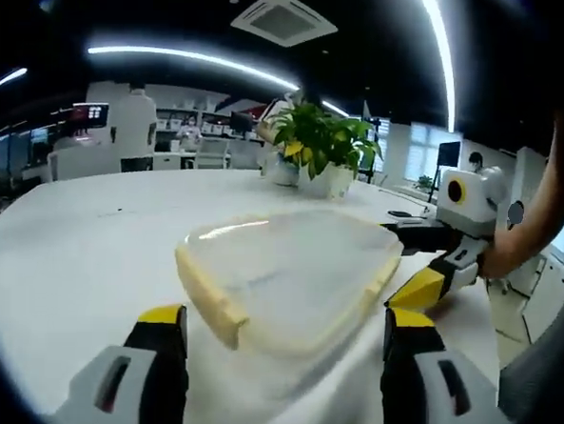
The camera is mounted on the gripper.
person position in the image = x=133, y=123
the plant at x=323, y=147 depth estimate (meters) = 0.578
